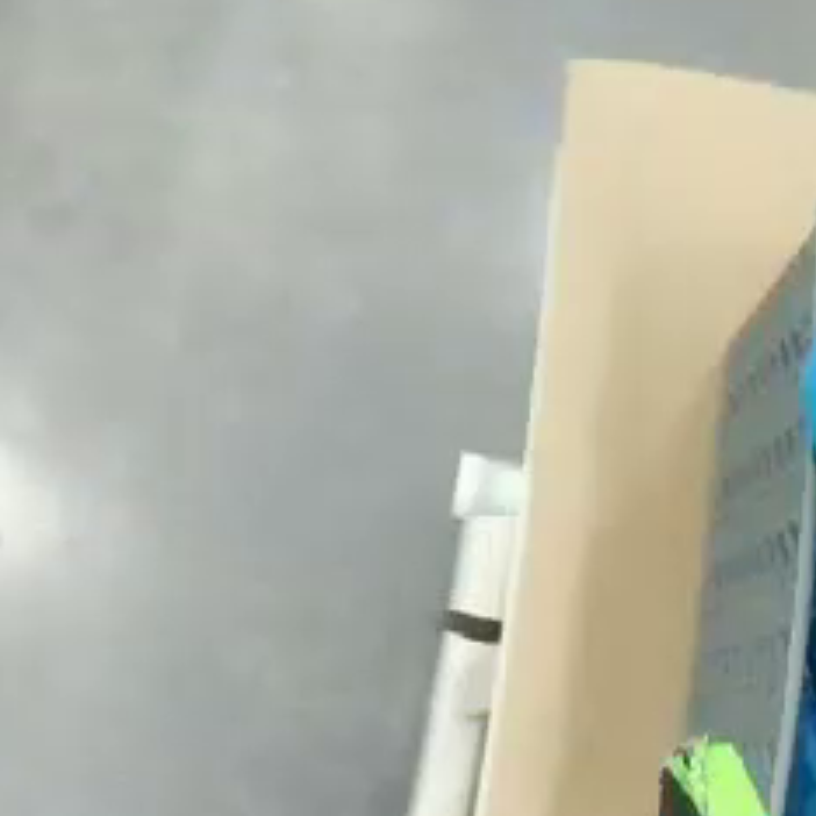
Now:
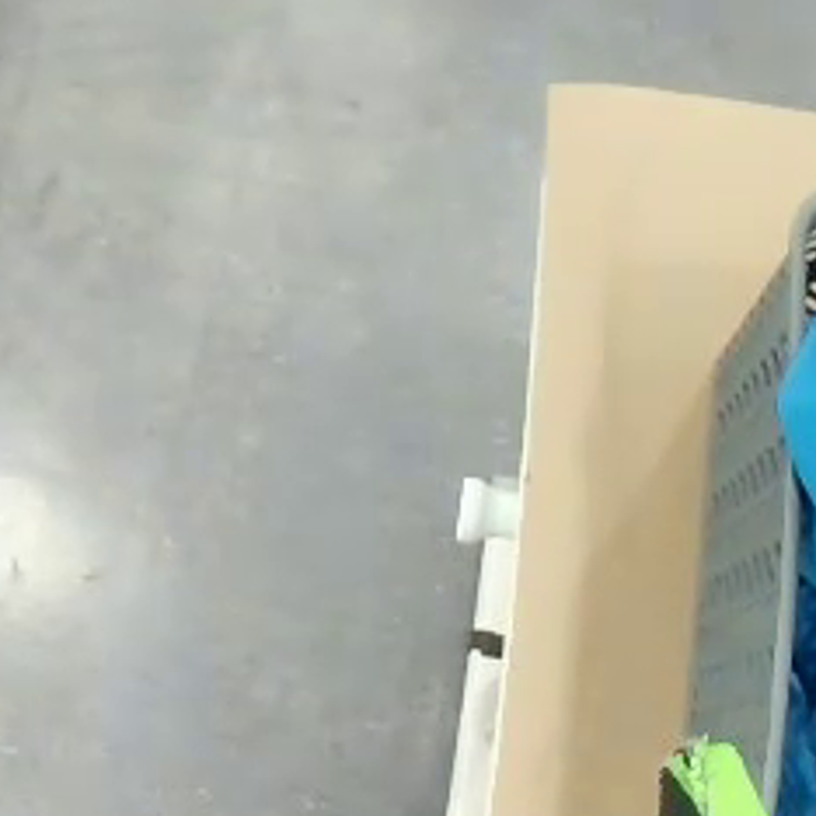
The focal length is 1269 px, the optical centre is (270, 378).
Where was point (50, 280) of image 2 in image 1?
[41, 245]
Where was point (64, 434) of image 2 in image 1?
[50, 400]
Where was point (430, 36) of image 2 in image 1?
[432, 14]
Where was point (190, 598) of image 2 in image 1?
[171, 569]
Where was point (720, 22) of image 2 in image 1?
[723, 12]
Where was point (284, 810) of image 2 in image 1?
[259, 787]
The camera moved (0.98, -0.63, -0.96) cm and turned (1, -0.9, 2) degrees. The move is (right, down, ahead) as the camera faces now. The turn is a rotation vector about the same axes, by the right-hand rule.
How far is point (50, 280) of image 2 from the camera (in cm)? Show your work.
Same point in image 1: (41, 245)
Lens distortion: small
With the camera's turn undone = (41, 245) rotated by (-1, 0.9, -2) degrees = (58, 275)
Disparity in x = 58 - 50 = 8 px, too small to triangulate
Depth by eye ≈ 146.7 cm
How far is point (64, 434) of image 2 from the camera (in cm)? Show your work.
Same point in image 1: (50, 400)
Lens distortion: small
With the camera's turn undone = (50, 400) rotated by (-1, 0.9, -2) degrees = (72, 429)
Disparity in x = 72 - 64 = 8 px, too small to triangulate
Depth by eye ≈ 141.3 cm
